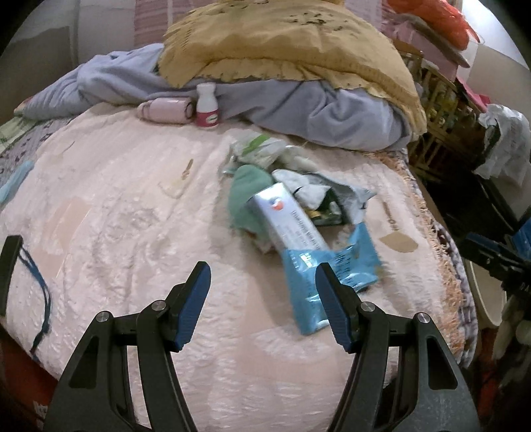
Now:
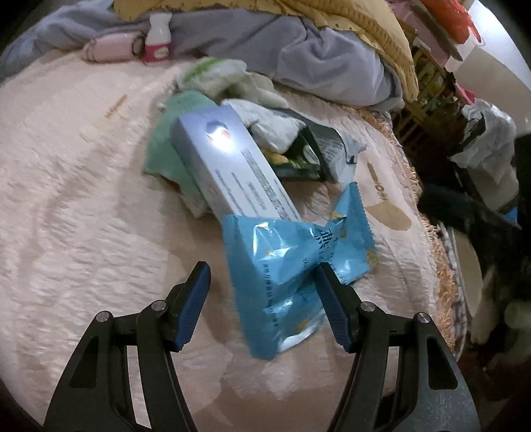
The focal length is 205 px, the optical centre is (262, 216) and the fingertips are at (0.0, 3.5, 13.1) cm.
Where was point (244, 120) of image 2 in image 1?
[290, 189]
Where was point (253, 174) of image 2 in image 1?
[299, 226]
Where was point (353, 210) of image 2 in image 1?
[363, 240]
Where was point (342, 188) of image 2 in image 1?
[355, 227]
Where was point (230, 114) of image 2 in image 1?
[282, 189]
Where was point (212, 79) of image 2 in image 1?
[263, 156]
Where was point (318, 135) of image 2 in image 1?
[340, 191]
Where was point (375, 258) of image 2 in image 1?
[382, 273]
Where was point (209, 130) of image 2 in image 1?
[271, 202]
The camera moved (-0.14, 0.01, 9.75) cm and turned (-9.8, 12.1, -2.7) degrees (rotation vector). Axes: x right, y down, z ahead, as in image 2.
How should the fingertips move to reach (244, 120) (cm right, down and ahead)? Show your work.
In image 1: (290, 189)
Lens distortion: too large to triangulate
Estimated depth ~ 15.4 cm
Right of the camera ~ -1.5 cm
Down from the camera ~ -7.8 cm
From the fingertips = (right, down, depth) - fingertips = (-1.5, -7.8, 15.4) - (0.0, 3.5, 13.1) = (-1.5, -11.3, 2.3) cm
Between the fingers? no
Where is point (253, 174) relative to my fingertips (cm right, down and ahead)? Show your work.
In image 1: (299, 226)
Lens distortion: small
Corrected for the turn = (299, 226) rotated by (9.8, -12.1, 2.7) degrees = (256, 192)
Disparity in y = 192 - 174 = 18 px
Pixels from centre = 192 - 216 = -24 px
Depth = (focal length * move down - pixels from centre * move ahead) / disparity = (205 * 0.01 - (-24) * 9.75) / 18 = (2.05 - (-234)) / 18 = 236.05 / 18 = 13.1 cm
Right of the camera = (x - centre x) * depth / focal length = (253 - 262) * 13.1 / 205 = -0.6 cm
Down from the camera = (y - centre y) * depth / focal length = (174 - 216) * 13.1 / 205 = -2.7 cm
From the fingertips = (right, down, depth) - fingertips = (-0.6, -2.7, 13.1) - (0.0, 3.5, 13.1) = (-0.6, -6.2, 0.0) cm
Between the fingers? no
